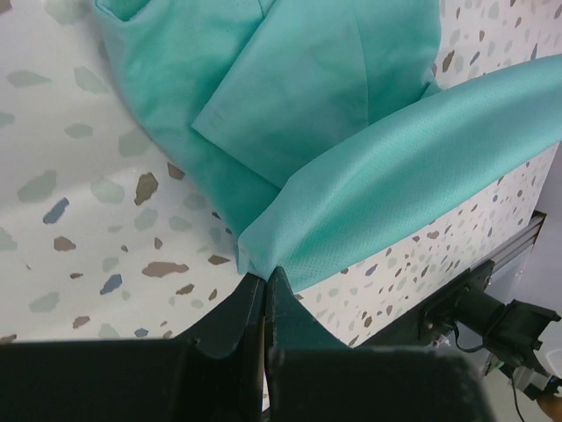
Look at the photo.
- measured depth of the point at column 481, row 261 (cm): 59.5
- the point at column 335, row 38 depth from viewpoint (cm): 22.4
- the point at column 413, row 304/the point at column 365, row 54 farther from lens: point at column 413, row 304
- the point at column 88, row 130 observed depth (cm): 17.0
